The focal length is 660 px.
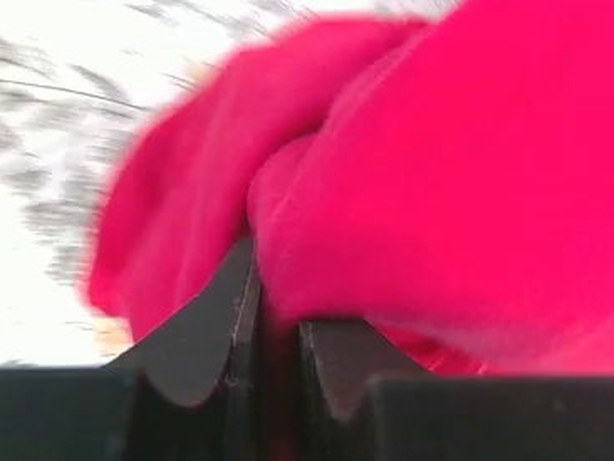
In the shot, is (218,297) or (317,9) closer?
(218,297)

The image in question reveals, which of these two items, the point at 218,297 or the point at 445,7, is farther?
the point at 445,7

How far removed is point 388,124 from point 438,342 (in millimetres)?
37

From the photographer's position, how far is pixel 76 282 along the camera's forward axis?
10.38 inches

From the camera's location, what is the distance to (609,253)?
0.396 feet

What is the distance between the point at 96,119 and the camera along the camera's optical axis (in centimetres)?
25.1

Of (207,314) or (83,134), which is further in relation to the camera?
(83,134)

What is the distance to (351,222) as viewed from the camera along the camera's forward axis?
0.343 feet

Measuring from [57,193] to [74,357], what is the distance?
0.068 metres

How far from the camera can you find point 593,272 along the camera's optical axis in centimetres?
11.9

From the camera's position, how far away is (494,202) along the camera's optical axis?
0.112m

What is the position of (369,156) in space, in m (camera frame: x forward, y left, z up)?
(0.109, -0.010, 0.012)

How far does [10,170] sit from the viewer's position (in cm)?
25.8

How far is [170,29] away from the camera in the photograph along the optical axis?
0.241 meters

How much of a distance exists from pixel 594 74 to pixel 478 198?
1.45 inches

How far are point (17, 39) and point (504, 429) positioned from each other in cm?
26.2

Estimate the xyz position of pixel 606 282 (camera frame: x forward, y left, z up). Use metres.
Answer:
(0.120, -0.053, -0.009)
